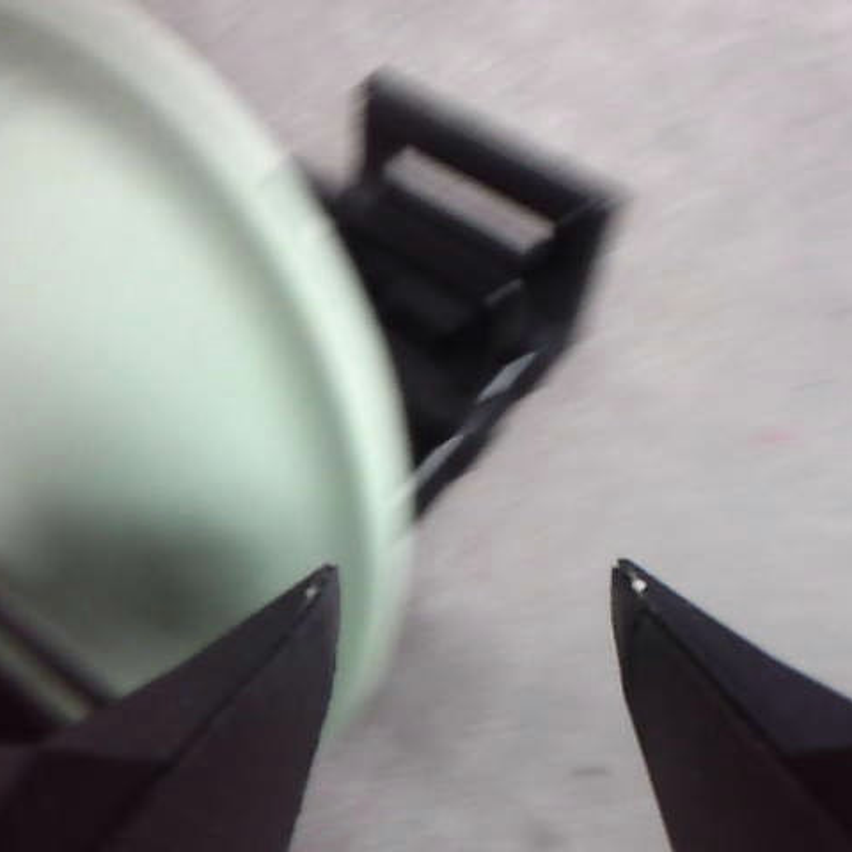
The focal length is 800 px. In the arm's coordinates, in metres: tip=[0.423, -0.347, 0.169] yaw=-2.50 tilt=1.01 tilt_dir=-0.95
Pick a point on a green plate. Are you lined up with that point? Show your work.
Green plate: pixel (109, 355)
Going straight down, the gripper lands at: (460, 812)
Offset right in the picture ≈ -0.091 m
Offset up in the picture ≈ 0.078 m
Picture right, in the arm's axes = (cos(yaw), sin(yaw)) = (cos(-2.50), sin(-2.50)) = (-0.801, -0.598)
Picture up, in the arm's axes = (-sin(yaw), cos(yaw)) = (0.598, -0.801)
Move = offset right × picture right + offset up × picture up = -0.091 × (-0.801, -0.598) + 0.078 × (0.598, -0.801) = (0.120, -0.008) m
Target = tip + move = (0.423, -0.347) + (0.120, -0.008) = (0.543, -0.355) m
Distance to move = √(0.120² + (-0.008)²) = 0.120 m
Lined up (within 0.02 m)? 0.120 ≥ 0.02, so no
